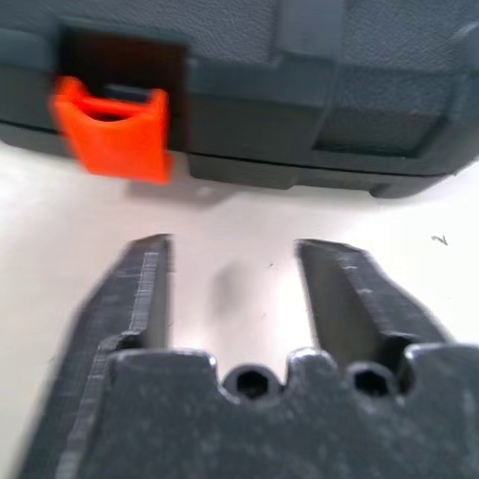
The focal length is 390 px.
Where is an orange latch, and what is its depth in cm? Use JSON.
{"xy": [117, 139], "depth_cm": 10.7}
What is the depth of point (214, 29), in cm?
9.6
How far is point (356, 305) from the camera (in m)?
0.073
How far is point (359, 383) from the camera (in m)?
0.059
